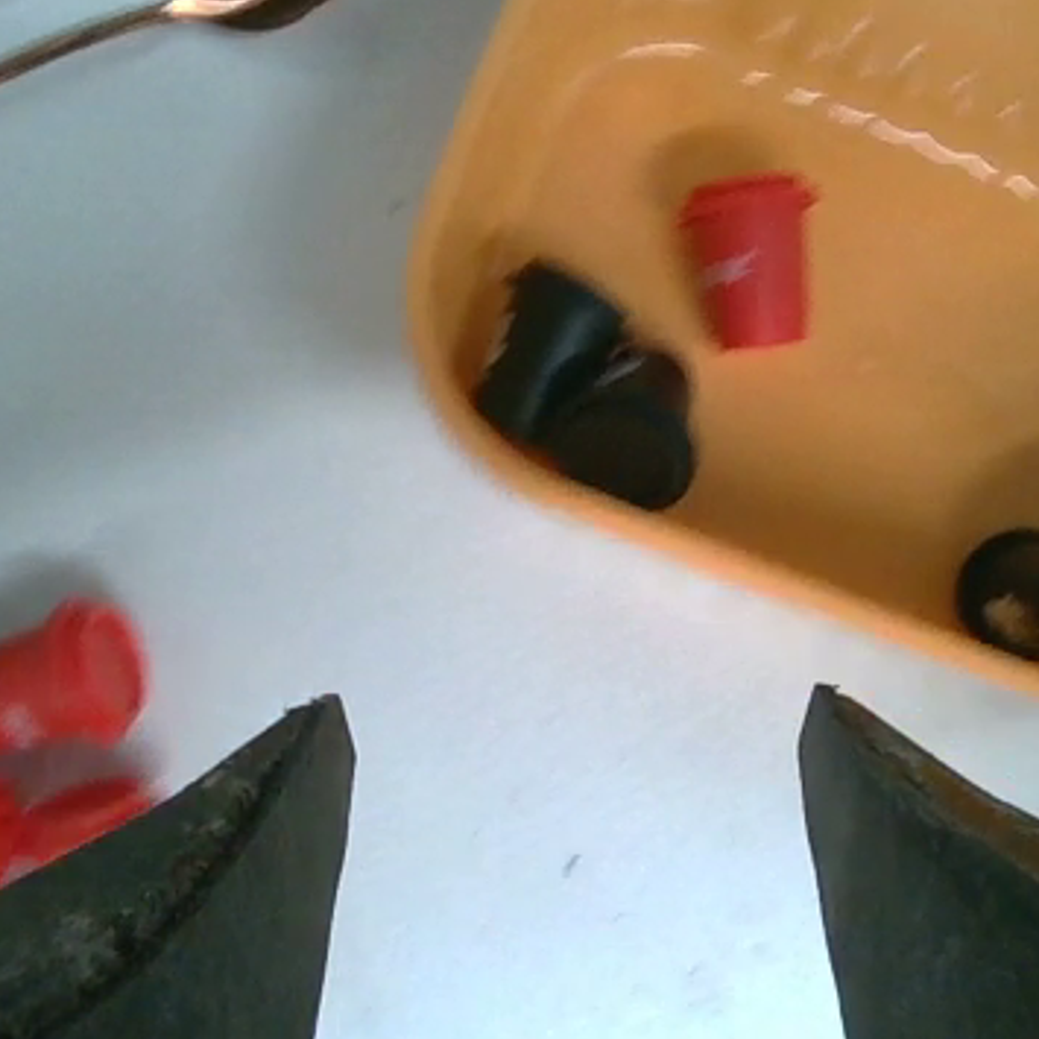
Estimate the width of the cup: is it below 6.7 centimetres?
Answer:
Yes.
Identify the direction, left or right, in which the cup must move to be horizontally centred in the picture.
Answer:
left
